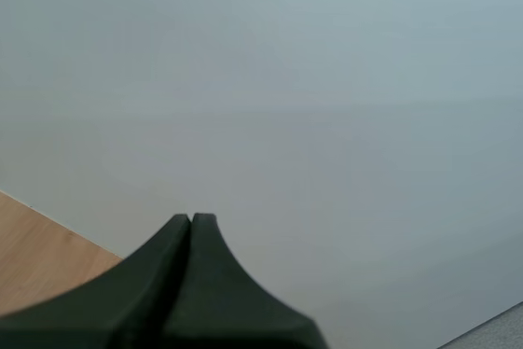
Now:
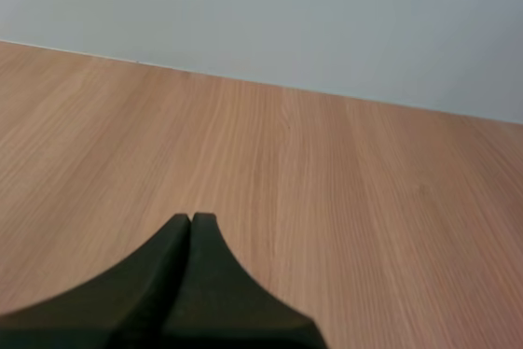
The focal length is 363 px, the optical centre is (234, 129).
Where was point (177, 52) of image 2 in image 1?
[68, 216]
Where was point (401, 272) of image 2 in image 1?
out of view
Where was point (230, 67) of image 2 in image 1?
[111, 244]
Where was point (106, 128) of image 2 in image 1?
out of view
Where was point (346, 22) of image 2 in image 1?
hidden
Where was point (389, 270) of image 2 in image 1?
out of view
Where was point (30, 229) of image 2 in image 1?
out of view
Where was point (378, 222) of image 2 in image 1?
out of view
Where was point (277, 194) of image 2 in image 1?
out of view
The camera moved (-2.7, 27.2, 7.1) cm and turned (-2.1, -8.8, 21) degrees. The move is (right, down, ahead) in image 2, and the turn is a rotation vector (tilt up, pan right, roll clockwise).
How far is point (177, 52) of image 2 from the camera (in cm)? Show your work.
Match in image 1: (68, 216)
Lens distortion: small
Without the rotation = (68, 216) rotated by (2.1, 8.8, -21) degrees = (168, 239)
Parallax in y = 239 - 52 = 187 px
Pixels from centre = 239 - 129 = 110 px
Depth = (focal length · move down - pixels from centre · move ahead) / parallax = (363 · 27.2 - 110 · 7.1) / 187 = (9873.6 - 781) / 187 = 9092.6 / 187 = 48.6 cm
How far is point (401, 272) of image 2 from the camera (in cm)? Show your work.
Match in image 1: out of view, so can't triangulate
Depth by eye ≈ 27.3 cm
